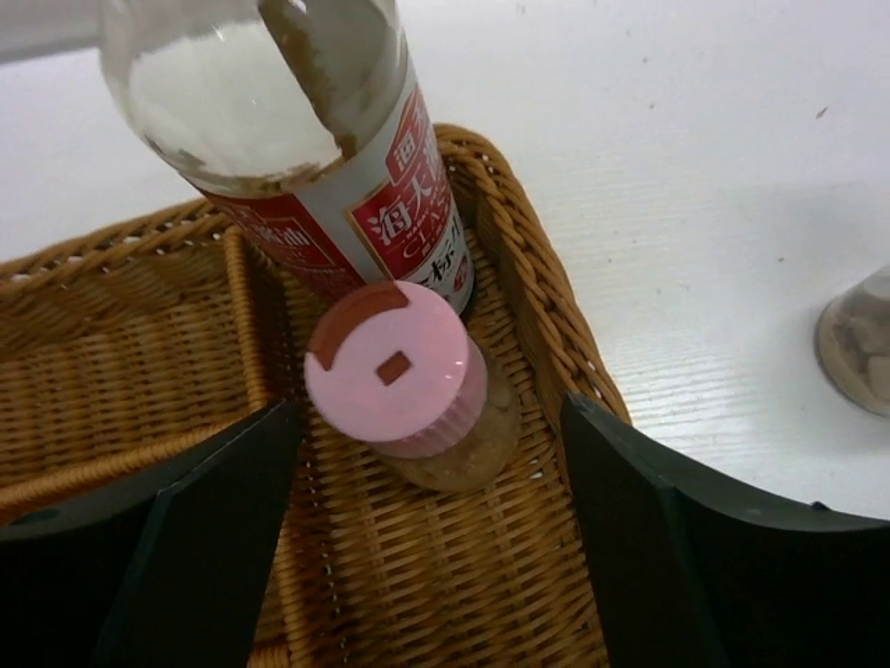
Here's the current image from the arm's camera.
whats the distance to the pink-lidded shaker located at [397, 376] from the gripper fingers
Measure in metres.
My estimate: 0.013m.
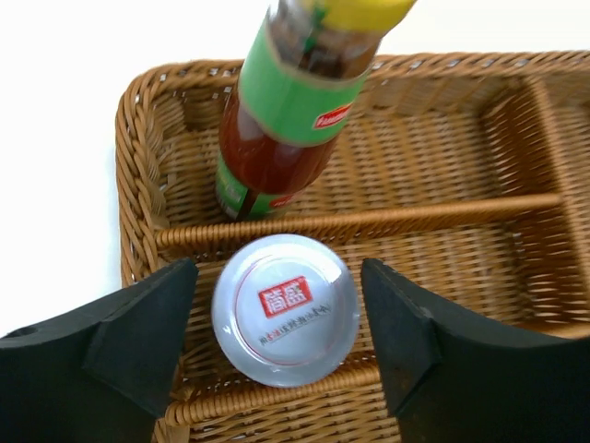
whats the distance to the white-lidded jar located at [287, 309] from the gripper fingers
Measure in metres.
My estimate: 0.018m.
